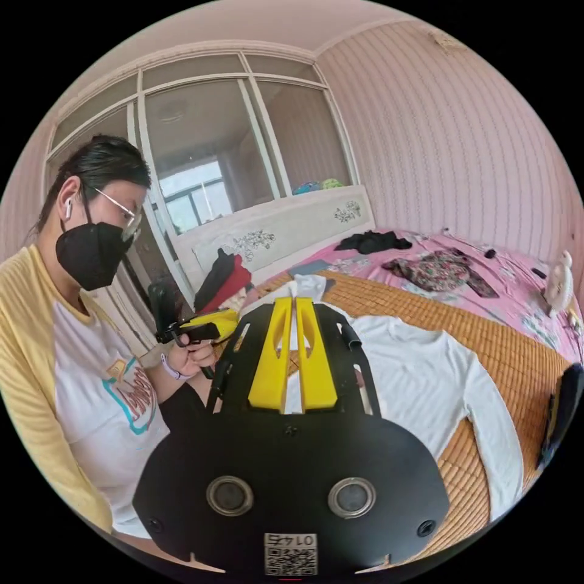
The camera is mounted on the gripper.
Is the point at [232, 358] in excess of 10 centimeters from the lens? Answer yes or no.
No.
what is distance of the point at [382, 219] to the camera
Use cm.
156.4 centimeters.
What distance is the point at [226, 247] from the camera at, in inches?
40.1 inches.
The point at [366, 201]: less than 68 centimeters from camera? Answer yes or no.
No.
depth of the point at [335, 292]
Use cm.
83.1 centimeters.
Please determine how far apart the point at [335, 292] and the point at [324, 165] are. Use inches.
66.0 inches.
